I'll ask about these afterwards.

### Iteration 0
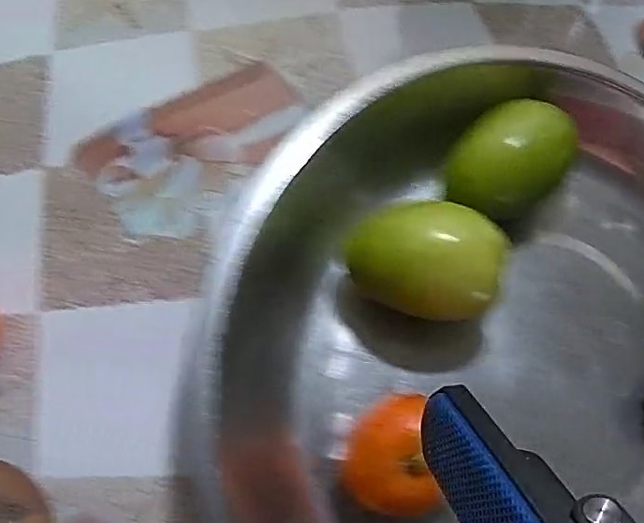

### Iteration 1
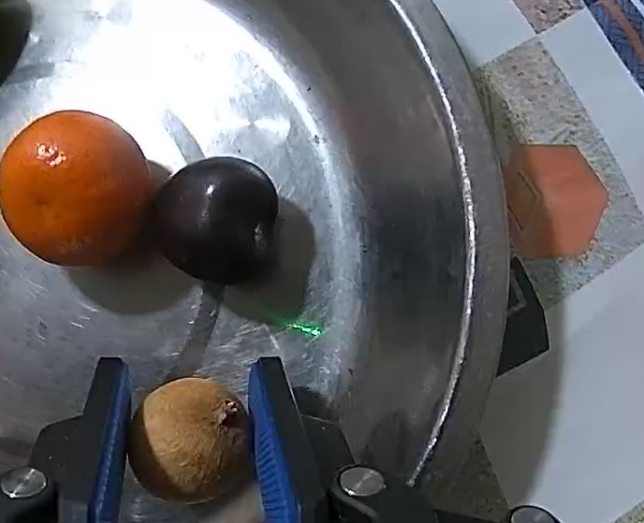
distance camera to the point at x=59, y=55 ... 5.8 in
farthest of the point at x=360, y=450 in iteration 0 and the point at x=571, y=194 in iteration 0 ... the point at x=571, y=194 in iteration 0
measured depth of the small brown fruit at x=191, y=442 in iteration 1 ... 4.1 in
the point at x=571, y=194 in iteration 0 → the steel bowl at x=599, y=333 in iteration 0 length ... 2.2 in
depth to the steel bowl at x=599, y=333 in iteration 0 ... 7.9 in
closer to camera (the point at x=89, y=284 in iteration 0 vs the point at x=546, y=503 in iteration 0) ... the point at x=546, y=503 in iteration 0
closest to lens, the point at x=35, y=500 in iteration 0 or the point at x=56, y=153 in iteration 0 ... the point at x=35, y=500 in iteration 0
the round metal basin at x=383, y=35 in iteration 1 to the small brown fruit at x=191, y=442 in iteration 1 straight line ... 3.7 in
